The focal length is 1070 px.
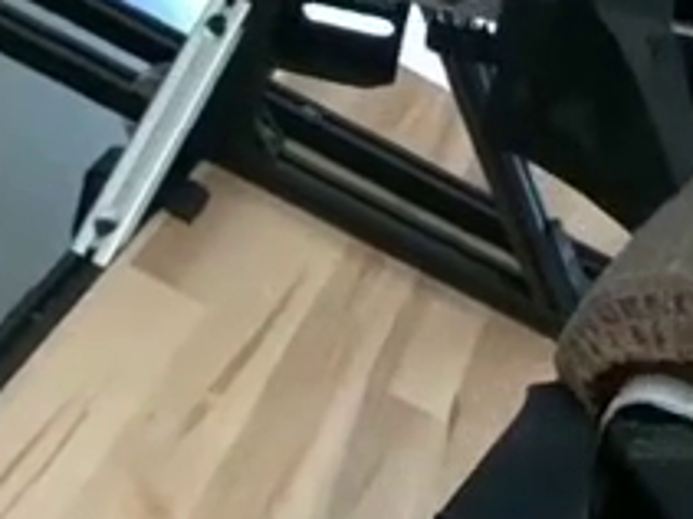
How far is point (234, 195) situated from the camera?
617 millimetres

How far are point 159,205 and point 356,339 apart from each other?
128 mm

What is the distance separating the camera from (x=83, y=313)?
52.6 centimetres

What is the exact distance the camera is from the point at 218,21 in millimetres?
557

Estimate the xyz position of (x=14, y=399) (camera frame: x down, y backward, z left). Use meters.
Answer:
(0.060, -0.481, 0.140)

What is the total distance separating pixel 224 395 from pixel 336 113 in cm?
24.4

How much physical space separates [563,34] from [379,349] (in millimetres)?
376

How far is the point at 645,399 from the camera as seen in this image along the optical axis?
3.87 inches

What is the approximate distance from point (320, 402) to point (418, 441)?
0.053 m

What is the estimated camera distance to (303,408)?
1.730ft

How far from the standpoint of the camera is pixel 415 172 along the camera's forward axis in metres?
0.653

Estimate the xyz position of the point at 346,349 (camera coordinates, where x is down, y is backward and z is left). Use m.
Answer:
(0.047, -0.563, -0.002)

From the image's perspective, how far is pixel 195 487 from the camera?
478 mm

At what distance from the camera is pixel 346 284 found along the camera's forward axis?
1.962ft

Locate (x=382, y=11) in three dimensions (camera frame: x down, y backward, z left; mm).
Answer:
(-58, -250, -9)

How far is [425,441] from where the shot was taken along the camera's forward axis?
53.6 centimetres

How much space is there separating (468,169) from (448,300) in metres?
0.122

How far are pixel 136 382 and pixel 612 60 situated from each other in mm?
362
